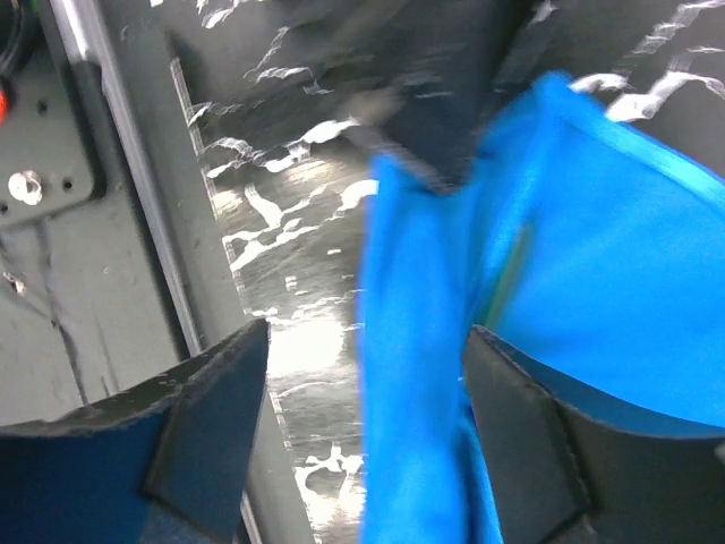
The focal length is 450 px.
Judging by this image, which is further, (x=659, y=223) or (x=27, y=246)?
(x=27, y=246)

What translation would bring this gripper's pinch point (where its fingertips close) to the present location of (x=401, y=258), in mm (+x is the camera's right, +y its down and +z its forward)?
(16, -27, 35)

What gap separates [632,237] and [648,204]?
15 mm

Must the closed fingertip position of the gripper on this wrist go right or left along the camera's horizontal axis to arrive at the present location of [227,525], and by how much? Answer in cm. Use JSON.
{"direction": "left", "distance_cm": 3.2}

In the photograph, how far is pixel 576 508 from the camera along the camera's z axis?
6.8cm

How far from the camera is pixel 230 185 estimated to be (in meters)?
0.222

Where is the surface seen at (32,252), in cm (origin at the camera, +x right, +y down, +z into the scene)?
(-18.2, -1.3, 23.8)

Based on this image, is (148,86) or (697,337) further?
(148,86)

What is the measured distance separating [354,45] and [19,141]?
0.223 meters

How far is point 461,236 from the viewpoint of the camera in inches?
7.53

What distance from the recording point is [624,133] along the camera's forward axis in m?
0.190

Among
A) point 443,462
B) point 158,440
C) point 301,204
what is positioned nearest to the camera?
point 158,440

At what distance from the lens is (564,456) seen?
2.82 inches

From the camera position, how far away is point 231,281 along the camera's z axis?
22.6cm

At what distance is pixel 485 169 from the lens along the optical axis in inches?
7.62

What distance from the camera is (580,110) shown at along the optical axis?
0.629ft

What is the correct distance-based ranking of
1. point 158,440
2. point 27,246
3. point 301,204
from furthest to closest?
point 27,246
point 301,204
point 158,440

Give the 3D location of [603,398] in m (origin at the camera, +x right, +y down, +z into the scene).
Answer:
(0.045, 0.023, 0.085)

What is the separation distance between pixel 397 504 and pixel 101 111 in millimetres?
240

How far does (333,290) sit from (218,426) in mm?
123

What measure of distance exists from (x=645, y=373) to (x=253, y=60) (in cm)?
23.5

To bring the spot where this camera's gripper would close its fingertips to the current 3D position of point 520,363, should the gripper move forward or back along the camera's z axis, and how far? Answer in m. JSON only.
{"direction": "back", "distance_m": 0.044}

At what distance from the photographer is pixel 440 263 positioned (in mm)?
184

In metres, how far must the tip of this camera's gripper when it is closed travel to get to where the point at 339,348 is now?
0.074

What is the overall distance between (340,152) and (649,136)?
13.7cm

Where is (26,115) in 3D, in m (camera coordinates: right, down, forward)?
(-0.176, -0.084, 0.227)
